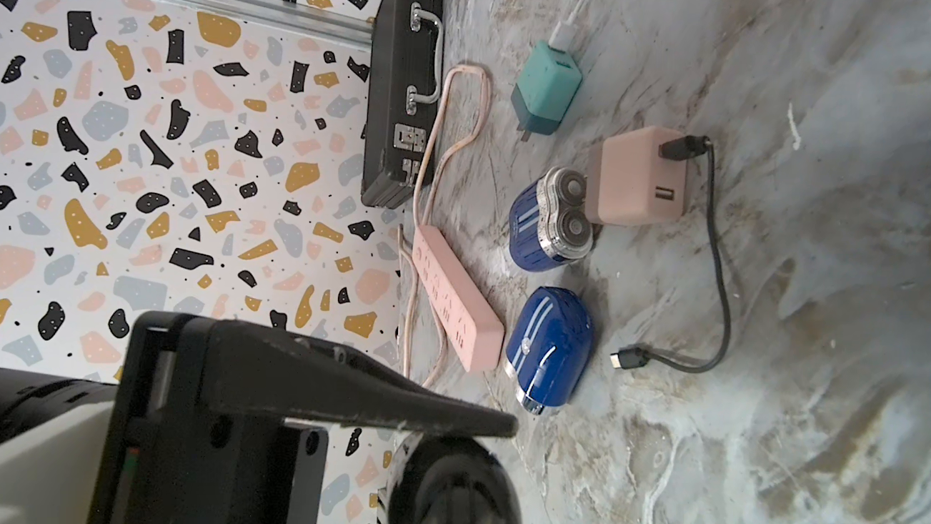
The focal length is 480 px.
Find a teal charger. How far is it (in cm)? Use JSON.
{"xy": [550, 78], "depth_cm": 31.4}
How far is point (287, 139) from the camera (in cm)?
80.2
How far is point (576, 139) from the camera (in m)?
0.322
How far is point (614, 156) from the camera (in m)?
0.241
